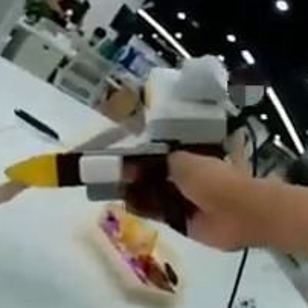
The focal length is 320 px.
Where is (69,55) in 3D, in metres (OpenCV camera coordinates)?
(-0.779, -0.964, 2.963)

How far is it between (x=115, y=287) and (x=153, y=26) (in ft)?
18.652

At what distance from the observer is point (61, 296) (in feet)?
1.076

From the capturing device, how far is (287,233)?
0.245 metres

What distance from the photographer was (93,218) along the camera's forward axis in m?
0.542

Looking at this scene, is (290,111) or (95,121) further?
(290,111)

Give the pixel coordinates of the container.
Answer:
[139, 254]

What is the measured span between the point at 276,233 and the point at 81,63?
314.4 centimetres

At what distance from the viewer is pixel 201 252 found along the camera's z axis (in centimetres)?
85.7

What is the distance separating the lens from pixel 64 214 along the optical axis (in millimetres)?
483

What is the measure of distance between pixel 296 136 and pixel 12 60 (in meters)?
4.910

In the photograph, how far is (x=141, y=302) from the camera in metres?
0.440

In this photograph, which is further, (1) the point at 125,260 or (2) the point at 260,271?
(2) the point at 260,271

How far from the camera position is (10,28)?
1.809m

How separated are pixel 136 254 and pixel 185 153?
29.6cm

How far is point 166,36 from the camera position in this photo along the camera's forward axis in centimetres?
558.5

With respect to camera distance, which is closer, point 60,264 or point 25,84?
point 60,264

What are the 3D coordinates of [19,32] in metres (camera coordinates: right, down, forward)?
(-1.166, -1.136, 2.625)
